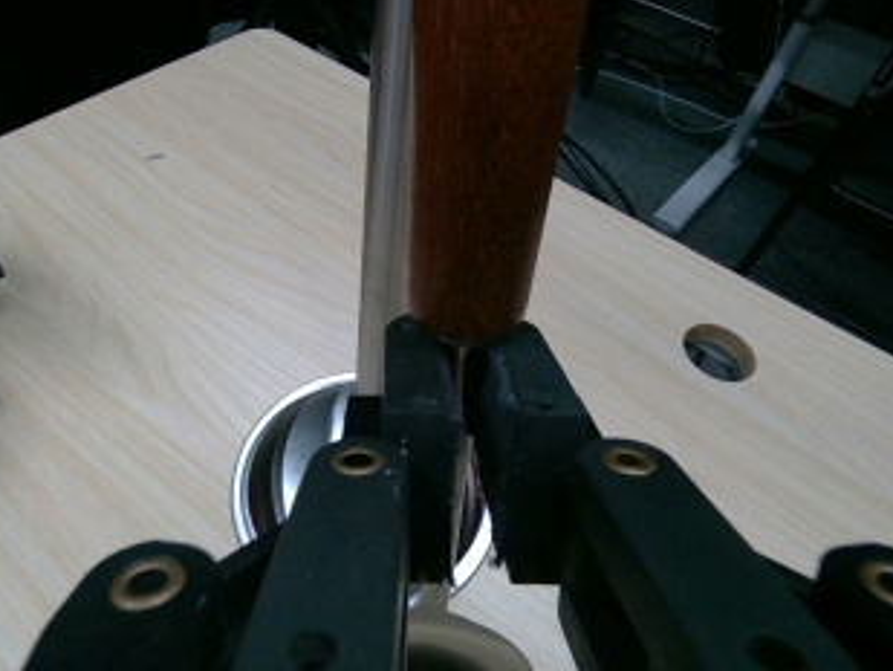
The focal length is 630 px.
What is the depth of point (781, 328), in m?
0.447
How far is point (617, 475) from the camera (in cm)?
6.8
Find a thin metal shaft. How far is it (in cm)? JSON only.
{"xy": [385, 186], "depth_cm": 18.3}
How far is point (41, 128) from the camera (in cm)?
52.0
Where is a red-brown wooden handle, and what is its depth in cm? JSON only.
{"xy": [498, 24], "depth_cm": 6.5}
